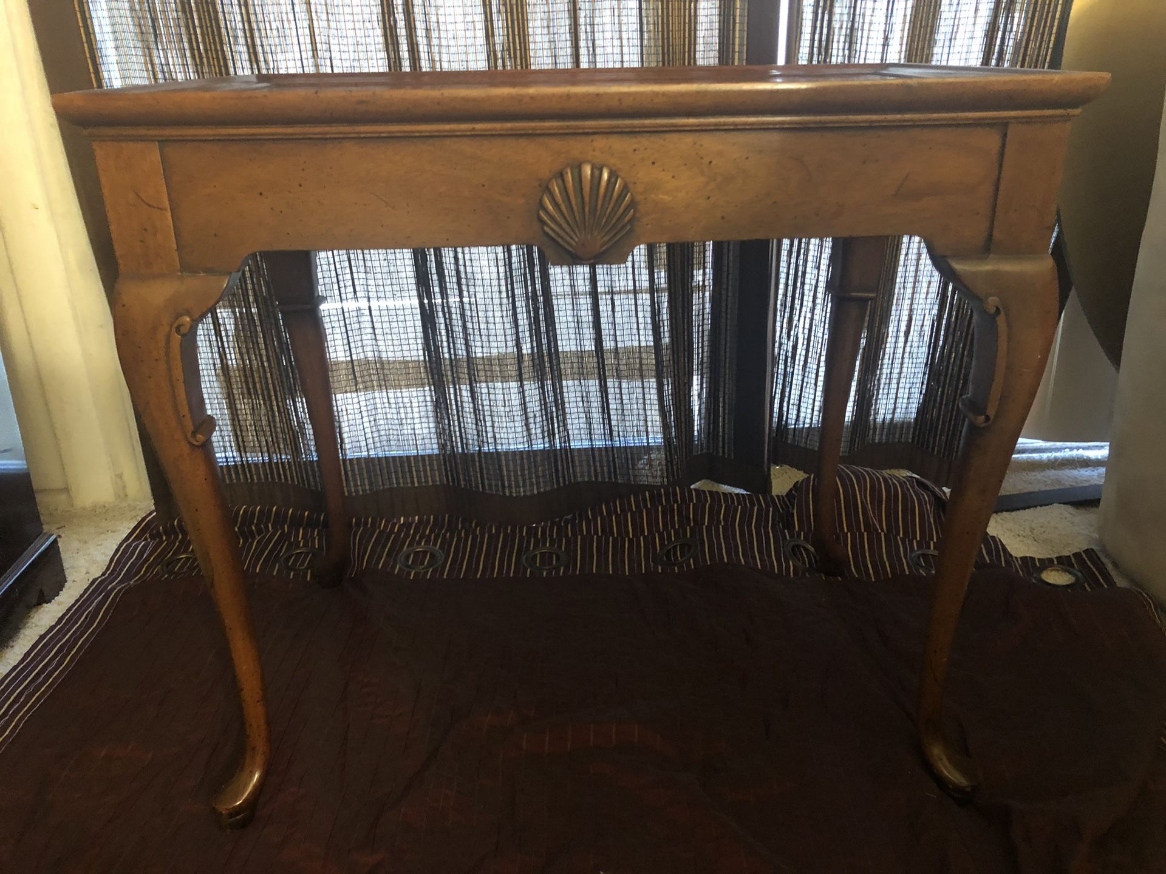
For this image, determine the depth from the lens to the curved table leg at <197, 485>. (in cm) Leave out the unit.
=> 88.1
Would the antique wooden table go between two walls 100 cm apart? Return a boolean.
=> True
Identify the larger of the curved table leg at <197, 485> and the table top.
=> table top
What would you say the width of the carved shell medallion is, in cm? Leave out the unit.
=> 6.5
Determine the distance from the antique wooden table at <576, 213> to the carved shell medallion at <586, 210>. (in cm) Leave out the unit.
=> 0.8
